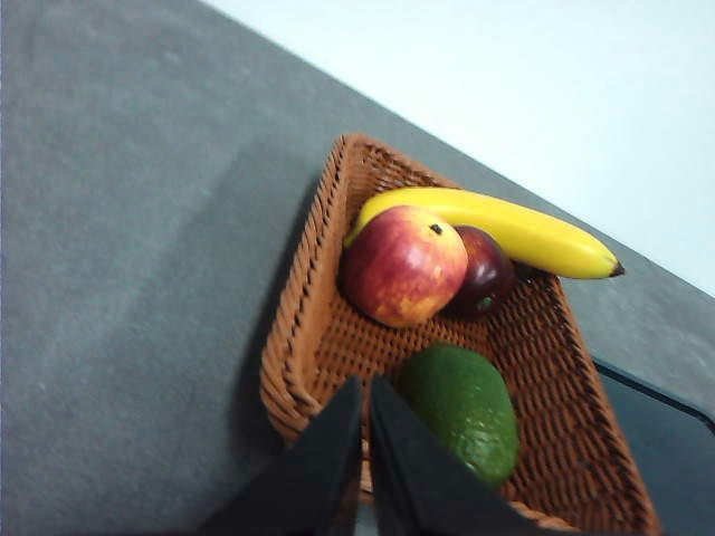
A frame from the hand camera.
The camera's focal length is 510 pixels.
> How far is the basket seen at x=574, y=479 beyond where the jaws currently end, along the gripper axis (inches)? Roughly is fine. Don't use digits.
Four inches.
> What lateral and vertical jog brings the TCP onto the line toward the basket (inches)? Roughly is fine. Don't use digits.
Right four inches; down five inches.
> need to line the fingers up with the avocado, which way, left or right?
Right.
> Straight-line distance, gripper fingertips to the red apple seen at x=487, y=284 (inches)? Roughly is fine. Don't use digits.
Nine inches.
